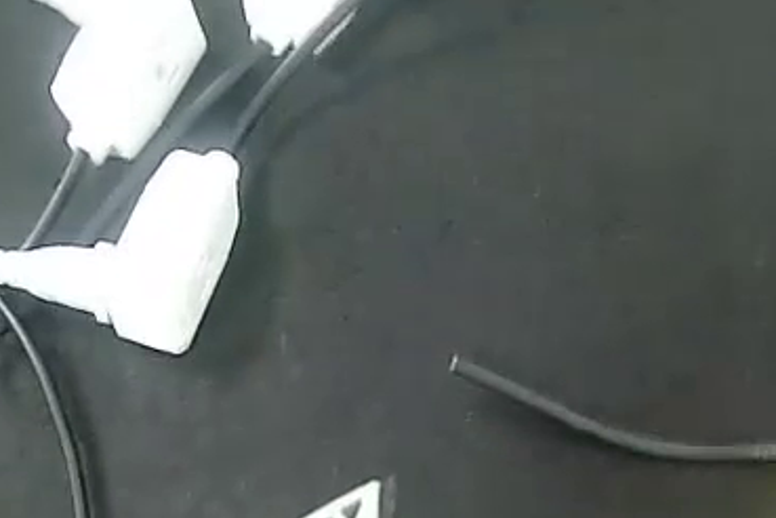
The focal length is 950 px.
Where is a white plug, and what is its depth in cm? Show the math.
Position in the image: (139, 45)
Opposite edges: (59, 65), (195, 17)
Size in pixels = √((195 − 59)² + (65 − 17)²) = 144 px
Real size ≈ 4.3 cm
Depth = focal length × real size / size in pixels = 950 × 4.3 / 144 = 28.4 cm
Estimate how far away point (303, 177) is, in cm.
28.6
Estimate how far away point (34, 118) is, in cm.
28.5
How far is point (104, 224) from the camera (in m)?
0.275
